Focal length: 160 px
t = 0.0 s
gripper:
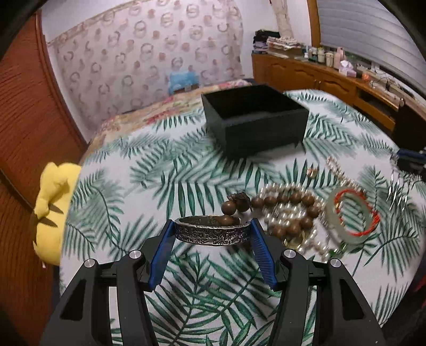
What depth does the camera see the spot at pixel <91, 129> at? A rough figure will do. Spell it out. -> One thousand six hundred eighty-nine millimetres.
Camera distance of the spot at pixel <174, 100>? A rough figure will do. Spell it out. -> One thousand one hundred ninety-seven millimetres.
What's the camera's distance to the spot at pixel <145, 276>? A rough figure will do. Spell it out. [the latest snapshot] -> Sixty-one millimetres.
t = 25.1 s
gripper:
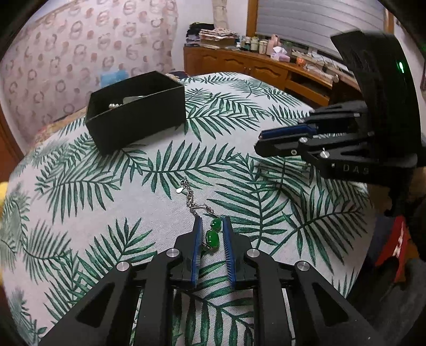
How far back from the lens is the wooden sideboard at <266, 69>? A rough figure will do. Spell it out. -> One thousand fifty-four millimetres.
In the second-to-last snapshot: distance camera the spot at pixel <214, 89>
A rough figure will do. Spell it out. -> One thousand two hundred thirty-three millimetres.
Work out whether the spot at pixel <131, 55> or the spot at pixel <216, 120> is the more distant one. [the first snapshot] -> The spot at pixel <131, 55>.
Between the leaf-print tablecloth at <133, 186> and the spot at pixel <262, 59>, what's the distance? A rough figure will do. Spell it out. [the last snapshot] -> One thousand four hundred fifteen millimetres.
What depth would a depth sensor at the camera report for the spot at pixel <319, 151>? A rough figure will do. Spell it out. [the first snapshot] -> Two hundred five millimetres.
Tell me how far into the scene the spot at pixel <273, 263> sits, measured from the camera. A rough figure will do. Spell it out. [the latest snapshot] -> Sixty-nine millimetres.
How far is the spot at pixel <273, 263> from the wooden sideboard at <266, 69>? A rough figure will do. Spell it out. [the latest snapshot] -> One thousand four hundred twenty-seven millimetres.
